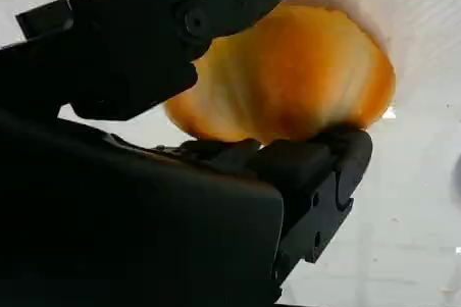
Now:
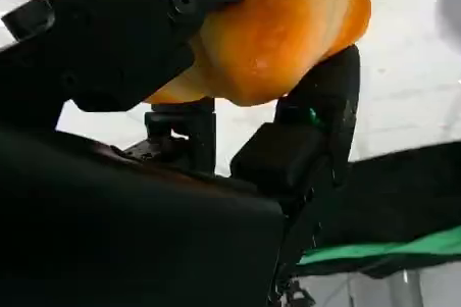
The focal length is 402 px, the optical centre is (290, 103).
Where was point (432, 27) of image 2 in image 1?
[446, 191]
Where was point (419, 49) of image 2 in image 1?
[432, 208]
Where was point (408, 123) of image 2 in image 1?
[410, 280]
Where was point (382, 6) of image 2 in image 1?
[405, 164]
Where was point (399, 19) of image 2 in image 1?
[418, 178]
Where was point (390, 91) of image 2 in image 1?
[398, 242]
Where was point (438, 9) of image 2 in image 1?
[452, 177]
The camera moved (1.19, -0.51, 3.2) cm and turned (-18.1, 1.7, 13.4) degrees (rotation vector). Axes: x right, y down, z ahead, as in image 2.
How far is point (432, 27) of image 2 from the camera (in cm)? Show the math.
Same point in image 1: (446, 191)
Lens distortion: small
Corrected for the turn = (446, 191) rotated by (18.1, -1.7, -13.4) degrees = (433, 27)
Disparity in x = 433 - 432 = 1 px, too small to triangulate
Depth by eye ≈ 22.7 cm
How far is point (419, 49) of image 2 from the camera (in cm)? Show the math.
Same point in image 1: (432, 208)
Lens distortion: small
Corrected for the turn = (432, 208) rotated by (18.1, -1.7, -13.4) degrees = (421, 46)
Disparity in y = 46 - 49 = -3 px, too small to triangulate
Depth by eye ≈ 24.8 cm
